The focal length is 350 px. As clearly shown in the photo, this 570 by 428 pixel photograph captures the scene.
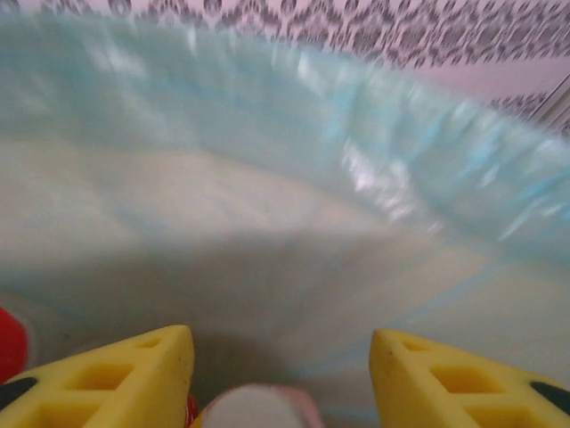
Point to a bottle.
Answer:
(256, 409)

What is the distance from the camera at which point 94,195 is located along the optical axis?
0.10 m

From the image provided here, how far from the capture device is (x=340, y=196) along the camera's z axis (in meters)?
0.10

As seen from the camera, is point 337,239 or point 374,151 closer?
point 374,151

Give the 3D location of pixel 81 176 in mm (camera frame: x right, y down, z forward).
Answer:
(-53, -11, 94)

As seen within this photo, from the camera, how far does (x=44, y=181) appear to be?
0.09 metres

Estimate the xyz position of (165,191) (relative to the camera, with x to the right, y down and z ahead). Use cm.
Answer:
(-3.3, -0.8, 10.3)

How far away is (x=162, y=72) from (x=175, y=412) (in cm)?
7.8

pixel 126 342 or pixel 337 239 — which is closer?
pixel 126 342

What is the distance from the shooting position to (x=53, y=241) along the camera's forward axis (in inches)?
4.13

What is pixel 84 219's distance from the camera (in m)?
0.10

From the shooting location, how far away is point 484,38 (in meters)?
0.40

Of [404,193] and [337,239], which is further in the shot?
[337,239]

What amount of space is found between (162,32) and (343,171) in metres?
0.05

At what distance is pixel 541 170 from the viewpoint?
2.84 inches

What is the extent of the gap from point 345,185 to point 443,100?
0.03m

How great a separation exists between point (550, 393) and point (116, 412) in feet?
0.24

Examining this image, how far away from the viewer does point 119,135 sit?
0.09 m
